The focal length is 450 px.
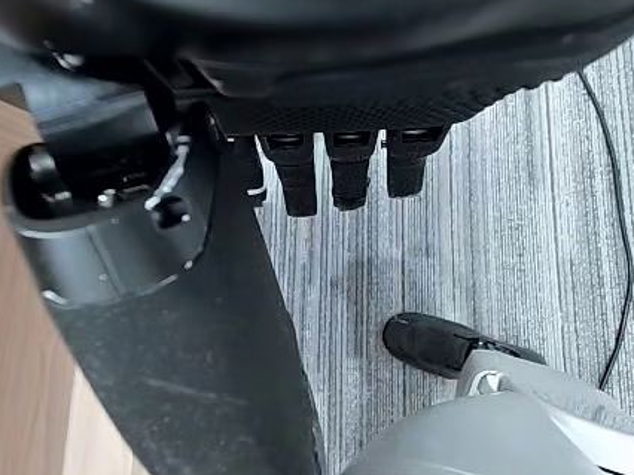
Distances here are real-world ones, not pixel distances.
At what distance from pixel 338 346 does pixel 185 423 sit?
54.3 cm

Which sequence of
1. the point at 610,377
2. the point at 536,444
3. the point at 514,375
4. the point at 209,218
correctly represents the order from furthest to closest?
1. the point at 610,377
2. the point at 514,375
3. the point at 536,444
4. the point at 209,218

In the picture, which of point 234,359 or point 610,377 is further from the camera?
point 610,377

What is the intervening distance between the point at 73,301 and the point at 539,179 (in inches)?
23.92

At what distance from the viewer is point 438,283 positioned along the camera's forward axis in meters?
0.585

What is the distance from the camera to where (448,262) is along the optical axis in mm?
587

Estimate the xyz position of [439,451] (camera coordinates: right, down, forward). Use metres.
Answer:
(0.046, 0.080, 0.170)

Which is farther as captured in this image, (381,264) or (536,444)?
(381,264)

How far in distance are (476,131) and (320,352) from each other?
359 millimetres

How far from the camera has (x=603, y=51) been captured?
0.210ft

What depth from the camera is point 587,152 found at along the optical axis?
1.869ft

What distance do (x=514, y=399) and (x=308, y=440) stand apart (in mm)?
182

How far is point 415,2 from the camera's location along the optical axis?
0.166 feet

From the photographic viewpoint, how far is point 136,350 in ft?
0.222

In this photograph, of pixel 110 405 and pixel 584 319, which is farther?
pixel 584 319

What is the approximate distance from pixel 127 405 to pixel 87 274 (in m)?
0.026

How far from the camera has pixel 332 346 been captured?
606 millimetres

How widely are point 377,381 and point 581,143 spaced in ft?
1.277

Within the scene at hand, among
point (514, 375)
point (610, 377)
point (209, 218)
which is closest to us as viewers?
point (209, 218)

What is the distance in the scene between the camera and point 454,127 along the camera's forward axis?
24.34 inches

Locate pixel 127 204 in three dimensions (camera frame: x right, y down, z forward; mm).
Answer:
(-25, -4, 59)

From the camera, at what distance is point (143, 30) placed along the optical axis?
0.167 ft

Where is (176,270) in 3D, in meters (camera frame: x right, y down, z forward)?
(-0.020, 0.005, 0.064)
